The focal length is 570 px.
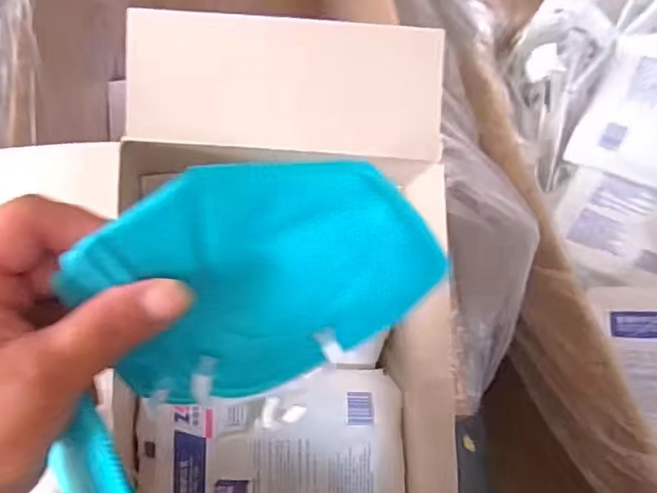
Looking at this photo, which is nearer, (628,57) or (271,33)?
(271,33)

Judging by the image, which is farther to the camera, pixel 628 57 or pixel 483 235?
pixel 628 57

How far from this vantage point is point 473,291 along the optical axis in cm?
54.2

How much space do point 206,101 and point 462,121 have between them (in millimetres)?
324

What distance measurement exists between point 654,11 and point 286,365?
0.557m

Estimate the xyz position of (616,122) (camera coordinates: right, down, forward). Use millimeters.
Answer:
(264, -112, 600)

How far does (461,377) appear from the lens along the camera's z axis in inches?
20.58

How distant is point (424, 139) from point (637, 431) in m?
0.326

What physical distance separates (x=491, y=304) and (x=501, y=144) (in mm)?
180

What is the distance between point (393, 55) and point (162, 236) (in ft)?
0.694

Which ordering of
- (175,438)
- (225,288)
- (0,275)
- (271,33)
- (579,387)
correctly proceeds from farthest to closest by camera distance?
(579,387) → (175,438) → (271,33) → (225,288) → (0,275)

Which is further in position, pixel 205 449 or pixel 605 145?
pixel 605 145

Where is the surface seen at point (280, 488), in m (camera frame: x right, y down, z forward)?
(-0.034, 0.174, 0.389)

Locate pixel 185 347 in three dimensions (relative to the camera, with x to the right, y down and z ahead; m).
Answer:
(-0.058, 0.041, 0.220)

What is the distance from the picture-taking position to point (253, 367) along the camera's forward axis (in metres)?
0.235

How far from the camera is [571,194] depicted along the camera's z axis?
0.619m

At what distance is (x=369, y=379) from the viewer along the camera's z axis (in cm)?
42.3

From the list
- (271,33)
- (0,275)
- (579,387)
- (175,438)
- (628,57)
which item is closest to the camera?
(0,275)

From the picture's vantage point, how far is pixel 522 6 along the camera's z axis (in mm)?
709

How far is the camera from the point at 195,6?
3.043ft

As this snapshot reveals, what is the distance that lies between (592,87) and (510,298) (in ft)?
0.772

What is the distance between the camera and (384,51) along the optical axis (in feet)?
1.147

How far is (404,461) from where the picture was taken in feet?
1.342
